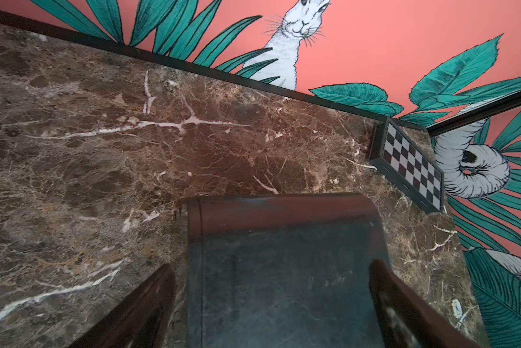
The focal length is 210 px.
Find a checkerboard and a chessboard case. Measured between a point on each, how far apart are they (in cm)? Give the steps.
Checkerboard: pixel (396, 156), depth ~ 52.1 cm
Chessboard case: pixel (377, 161), depth ~ 50.4 cm
Difference in the image plane ~ 5.7 cm
Depth difference = 52.1 - 50.4 = 1.7 cm
Total distance = sqrt(difference in the image plane**2 + depth difference**2) = sqrt(5.7**2 + 1.7**2) = 5.9 cm
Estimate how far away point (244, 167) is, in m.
0.37
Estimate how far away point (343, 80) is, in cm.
49.1
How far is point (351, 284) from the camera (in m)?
0.18
